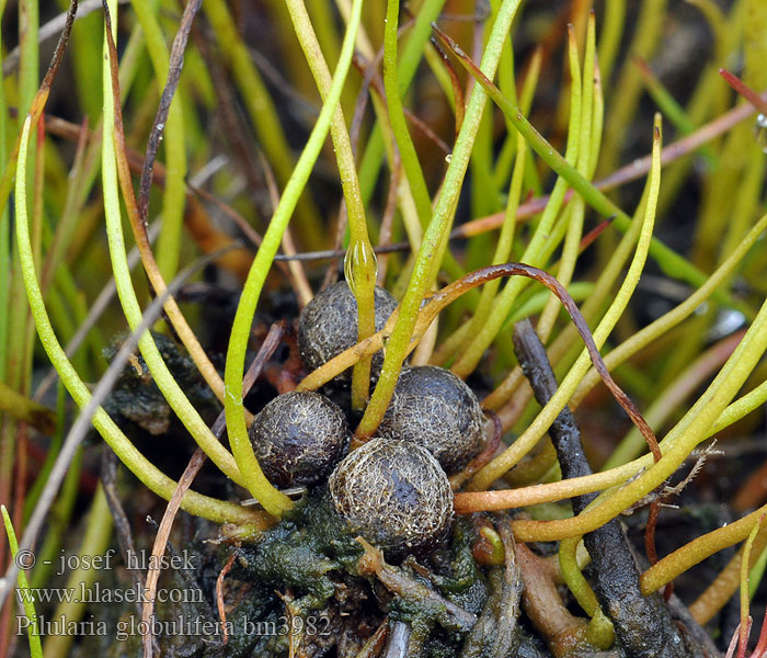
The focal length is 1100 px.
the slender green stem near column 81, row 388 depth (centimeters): 2.8
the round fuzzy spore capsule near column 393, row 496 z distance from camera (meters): 0.027
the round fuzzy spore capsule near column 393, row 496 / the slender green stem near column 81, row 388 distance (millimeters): 8
